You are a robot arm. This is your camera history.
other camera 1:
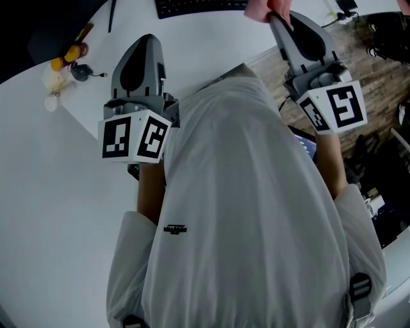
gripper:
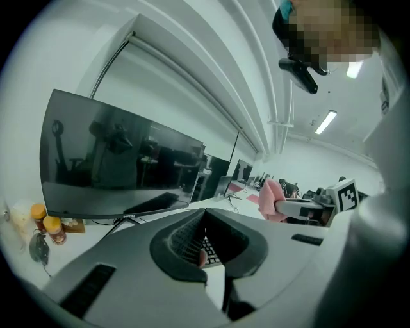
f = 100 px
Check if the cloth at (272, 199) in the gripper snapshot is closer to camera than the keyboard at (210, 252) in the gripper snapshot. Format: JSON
{"result": true}
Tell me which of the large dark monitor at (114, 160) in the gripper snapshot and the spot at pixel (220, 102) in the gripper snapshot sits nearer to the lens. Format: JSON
{"result": "large dark monitor at (114, 160) in the gripper snapshot"}
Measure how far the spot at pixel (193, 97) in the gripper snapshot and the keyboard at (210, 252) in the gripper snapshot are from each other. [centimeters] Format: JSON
{"result_cm": 110}
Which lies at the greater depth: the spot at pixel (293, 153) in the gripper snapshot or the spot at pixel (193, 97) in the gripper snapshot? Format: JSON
{"result": "spot at pixel (293, 153) in the gripper snapshot"}
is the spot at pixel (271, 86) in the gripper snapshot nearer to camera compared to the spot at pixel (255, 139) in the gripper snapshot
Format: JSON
{"result": true}
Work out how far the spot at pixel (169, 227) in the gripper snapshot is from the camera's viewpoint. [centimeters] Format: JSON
{"result_cm": 7}
